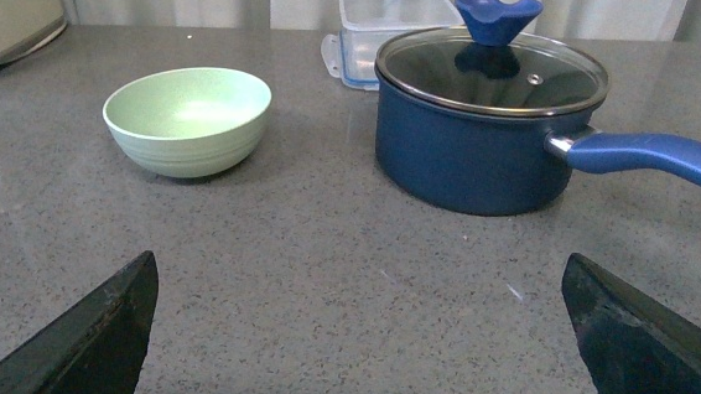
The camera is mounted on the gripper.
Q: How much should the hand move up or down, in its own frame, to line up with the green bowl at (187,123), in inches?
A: Down by 5.3 inches
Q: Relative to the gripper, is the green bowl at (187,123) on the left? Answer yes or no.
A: Yes
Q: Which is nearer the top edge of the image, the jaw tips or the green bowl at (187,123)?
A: The green bowl at (187,123)
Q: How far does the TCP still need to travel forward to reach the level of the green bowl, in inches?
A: 13.1 inches
